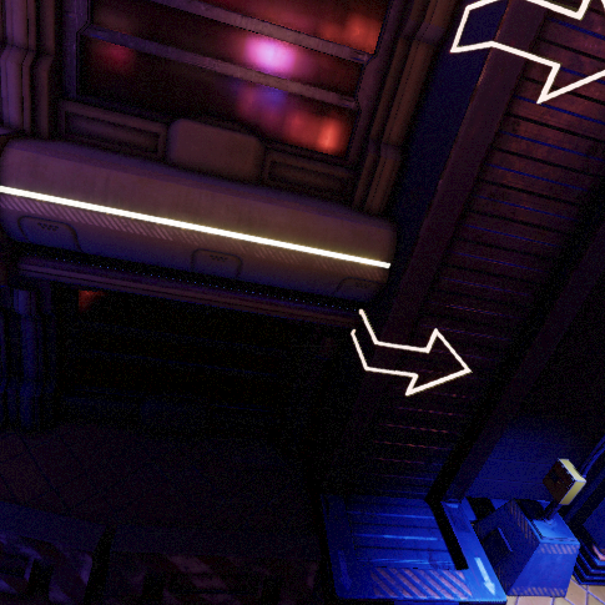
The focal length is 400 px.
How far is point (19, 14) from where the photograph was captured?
4.07 metres

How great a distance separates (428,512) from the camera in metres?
6.98

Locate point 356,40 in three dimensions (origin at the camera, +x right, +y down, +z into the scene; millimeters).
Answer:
(681, -3341, 4891)

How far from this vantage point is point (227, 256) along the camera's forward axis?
189 inches

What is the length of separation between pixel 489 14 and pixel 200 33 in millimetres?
3245

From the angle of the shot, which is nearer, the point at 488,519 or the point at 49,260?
the point at 49,260

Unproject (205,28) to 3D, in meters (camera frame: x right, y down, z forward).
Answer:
(-1.18, -3.35, 4.66)

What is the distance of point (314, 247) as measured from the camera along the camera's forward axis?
490cm

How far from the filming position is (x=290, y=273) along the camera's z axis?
198 inches

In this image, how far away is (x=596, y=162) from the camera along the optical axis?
4546 millimetres

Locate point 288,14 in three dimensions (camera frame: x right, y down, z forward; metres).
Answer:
(-0.17, -3.53, 4.68)

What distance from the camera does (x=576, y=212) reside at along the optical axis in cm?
482

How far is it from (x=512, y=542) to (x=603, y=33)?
691cm

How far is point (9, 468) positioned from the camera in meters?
6.02

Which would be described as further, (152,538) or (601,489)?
(601,489)

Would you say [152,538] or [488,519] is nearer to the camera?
[152,538]

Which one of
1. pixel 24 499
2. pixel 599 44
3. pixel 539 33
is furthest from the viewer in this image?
pixel 24 499

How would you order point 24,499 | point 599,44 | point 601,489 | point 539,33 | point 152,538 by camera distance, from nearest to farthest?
point 539,33, point 599,44, point 152,538, point 24,499, point 601,489

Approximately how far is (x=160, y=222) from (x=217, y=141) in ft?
4.30

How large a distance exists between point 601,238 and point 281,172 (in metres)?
4.06

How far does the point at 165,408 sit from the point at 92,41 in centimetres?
551

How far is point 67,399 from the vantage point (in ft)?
22.5

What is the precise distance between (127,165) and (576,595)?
9082 millimetres
